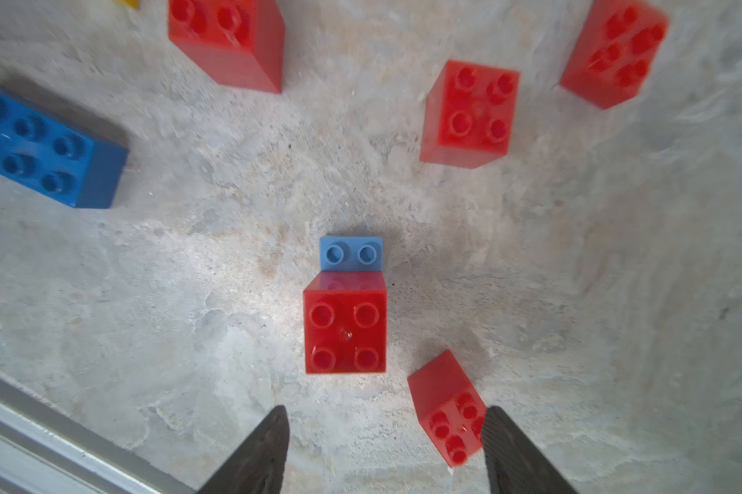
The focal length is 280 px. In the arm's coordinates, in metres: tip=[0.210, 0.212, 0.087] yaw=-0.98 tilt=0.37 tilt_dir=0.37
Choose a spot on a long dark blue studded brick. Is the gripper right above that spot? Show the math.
Long dark blue studded brick: at (53, 152)
Where the gripper would land: (378, 332)
Gap right in the picture ≈ -0.142 m
Gap up in the picture ≈ 0.090 m
Picture right, in the arm's axes = (cos(yaw), sin(yaw)) = (cos(-0.98), sin(-0.98)) = (0.557, -0.830)
Picture up, in the arm's axes = (-sin(yaw), cos(yaw)) = (0.830, 0.557)
Move = gap right · picture right + gap up · picture up = -0.142 · (0.557, -0.830) + 0.090 · (0.830, 0.557) = (-0.004, 0.168) m
Target = tip + move = (0.210, 0.212) + (-0.004, 0.168) = (0.206, 0.380) m
Length of the move = √((-0.004)² + 0.168²) = 0.168 m
Lined up (within 0.02 m)? 0.168 ≥ 0.02, so no
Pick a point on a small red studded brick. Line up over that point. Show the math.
Small red studded brick: at (345, 331)
Where the gripper would land: (378, 332)
Gap right in the picture ≈ -0.015 m
Gap up in the picture ≈ 0.023 m
Picture right, in the arm's axes = (cos(yaw), sin(yaw)) = (cos(-0.98), sin(-0.98)) = (0.557, -0.830)
Picture up, in the arm's axes = (-sin(yaw), cos(yaw)) = (0.830, 0.557)
Move = gap right · picture right + gap up · picture up = -0.015 · (0.557, -0.830) + 0.023 · (0.830, 0.557) = (0.011, 0.025) m
Target = tip + move = (0.210, 0.212) + (0.011, 0.025) = (0.221, 0.237) m
Length of the move = √(0.011² + 0.025²) = 0.027 m
Lined up before moving (within 0.02 m)? 0.027 ≥ 0.02, so no
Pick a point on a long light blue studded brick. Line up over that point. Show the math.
Long light blue studded brick: at (351, 253)
Where the gripper would land: (378, 332)
Gap right in the picture ≈ -0.014 m
Gap up in the picture ≈ 0.047 m
Picture right, in the arm's axes = (cos(yaw), sin(yaw)) = (cos(-0.98), sin(-0.98)) = (0.557, -0.830)
Picture up, in the arm's axes = (-sin(yaw), cos(yaw)) = (0.830, 0.557)
Move = gap right · picture right + gap up · picture up = -0.014 · (0.557, -0.830) + 0.047 · (0.830, 0.557) = (0.031, 0.038) m
Target = tip + move = (0.210, 0.212) + (0.031, 0.038) = (0.241, 0.250) m
Length of the move = √(0.031² + 0.038²) = 0.049 m
Lined up before moving (within 0.02 m)? 0.049 ≥ 0.02, so no
